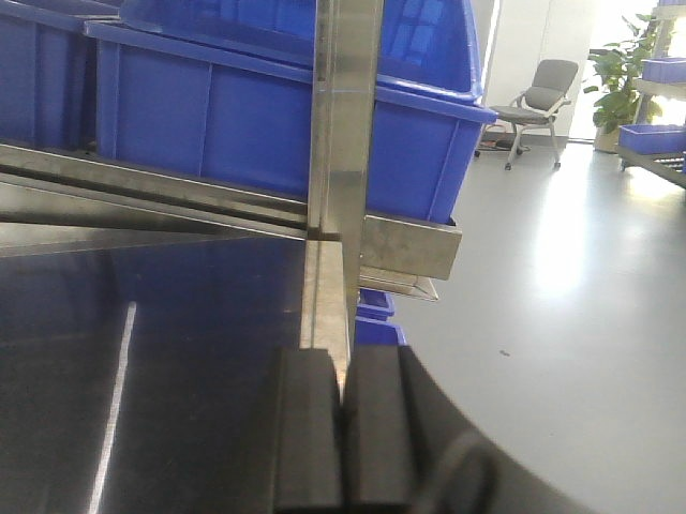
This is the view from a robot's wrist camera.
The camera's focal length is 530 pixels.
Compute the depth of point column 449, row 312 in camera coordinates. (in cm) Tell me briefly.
Point column 449, row 312 is at a depth of 207.2 centimetres.

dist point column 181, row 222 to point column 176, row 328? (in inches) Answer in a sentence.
A straight line from point column 181, row 222 to point column 176, row 328 would be 8.2 inches long.

